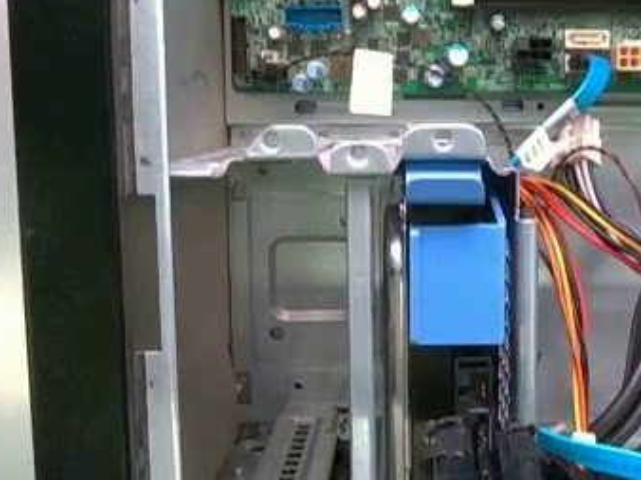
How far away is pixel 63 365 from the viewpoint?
157 millimetres

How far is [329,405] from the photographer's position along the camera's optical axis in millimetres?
332

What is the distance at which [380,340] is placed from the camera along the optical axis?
0.578 feet

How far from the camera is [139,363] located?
0.16m

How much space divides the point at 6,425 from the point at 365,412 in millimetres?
235

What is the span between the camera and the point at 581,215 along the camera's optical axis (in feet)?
0.83

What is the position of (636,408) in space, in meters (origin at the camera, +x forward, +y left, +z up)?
(0.252, -0.110, -0.059)

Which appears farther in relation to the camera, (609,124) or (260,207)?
(260,207)

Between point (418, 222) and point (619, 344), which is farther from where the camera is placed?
point (619, 344)

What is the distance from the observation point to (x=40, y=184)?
151mm

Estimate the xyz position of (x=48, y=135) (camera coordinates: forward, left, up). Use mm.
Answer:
(150, 51, 20)

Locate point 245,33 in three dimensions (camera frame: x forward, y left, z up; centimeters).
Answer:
(29.3, 2.9, 8.0)

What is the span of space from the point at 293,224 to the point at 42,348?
175mm

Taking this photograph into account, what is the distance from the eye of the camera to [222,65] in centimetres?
30.6

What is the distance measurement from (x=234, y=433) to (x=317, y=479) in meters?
0.07

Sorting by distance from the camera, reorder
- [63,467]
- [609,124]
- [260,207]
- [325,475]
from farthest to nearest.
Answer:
[260,207] > [609,124] > [325,475] > [63,467]

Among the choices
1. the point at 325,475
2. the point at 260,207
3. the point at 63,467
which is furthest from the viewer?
the point at 260,207

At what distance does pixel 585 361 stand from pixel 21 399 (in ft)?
0.80

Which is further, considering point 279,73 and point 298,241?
point 298,241

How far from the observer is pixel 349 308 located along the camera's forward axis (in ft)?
0.56

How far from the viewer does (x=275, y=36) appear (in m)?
0.29

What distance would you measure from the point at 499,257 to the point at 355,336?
3.7 centimetres
